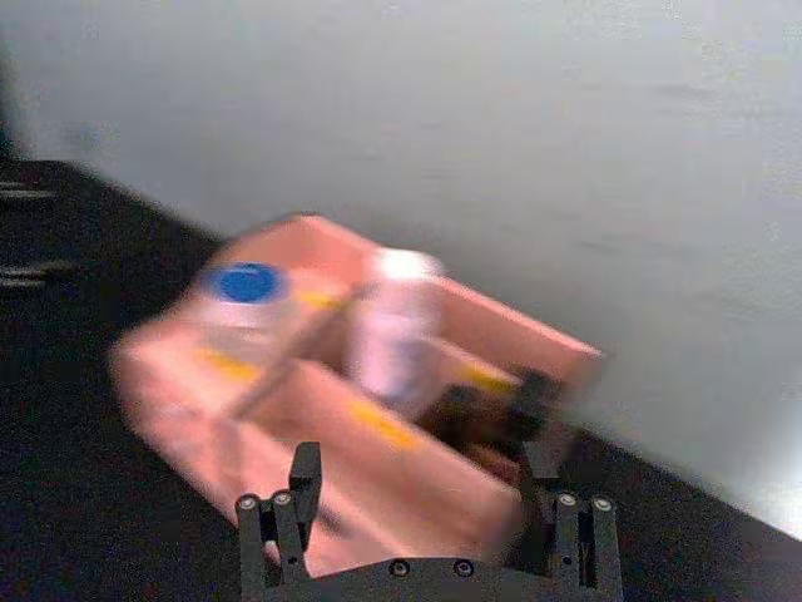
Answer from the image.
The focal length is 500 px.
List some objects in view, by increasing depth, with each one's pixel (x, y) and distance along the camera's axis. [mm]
- black plastic part: [526, 414], 260 mm
- black plastic part: [458, 403], 294 mm
- white plastic bottle: [390, 359], 300 mm
- pink storage box: [232, 429], 304 mm

